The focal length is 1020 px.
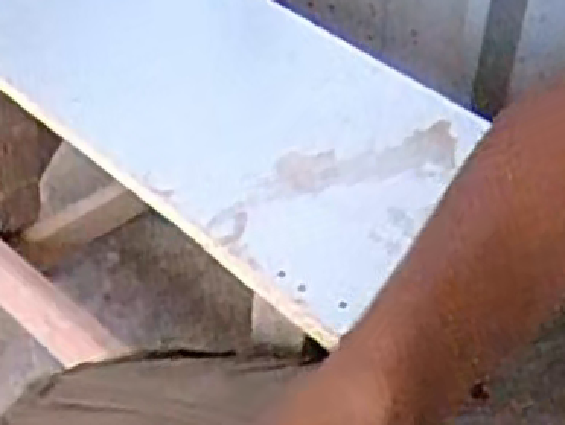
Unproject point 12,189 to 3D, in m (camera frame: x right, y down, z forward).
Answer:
(-0.226, -0.020, 0.865)

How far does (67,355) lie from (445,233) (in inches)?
18.15

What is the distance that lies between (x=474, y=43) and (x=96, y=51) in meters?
0.384

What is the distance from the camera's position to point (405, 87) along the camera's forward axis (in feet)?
2.531

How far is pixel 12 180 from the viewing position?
861 millimetres

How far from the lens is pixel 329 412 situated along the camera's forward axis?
1.116 feet

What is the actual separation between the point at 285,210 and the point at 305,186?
2.9 centimetres

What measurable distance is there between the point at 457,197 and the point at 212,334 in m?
0.507

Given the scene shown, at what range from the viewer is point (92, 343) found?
798 millimetres

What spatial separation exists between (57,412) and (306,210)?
19.9 centimetres

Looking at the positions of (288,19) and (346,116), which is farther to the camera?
(288,19)

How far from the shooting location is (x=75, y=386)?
571 mm

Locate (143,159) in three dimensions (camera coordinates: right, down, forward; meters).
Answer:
(-0.095, -0.037, 0.703)

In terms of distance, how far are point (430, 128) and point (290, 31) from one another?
154 mm

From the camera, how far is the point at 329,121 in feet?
2.389

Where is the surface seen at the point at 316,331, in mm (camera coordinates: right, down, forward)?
(20, 69, 604)

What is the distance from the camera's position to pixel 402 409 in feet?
1.103

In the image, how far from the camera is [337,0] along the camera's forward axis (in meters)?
1.035

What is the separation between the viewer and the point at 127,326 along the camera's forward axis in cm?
92.1
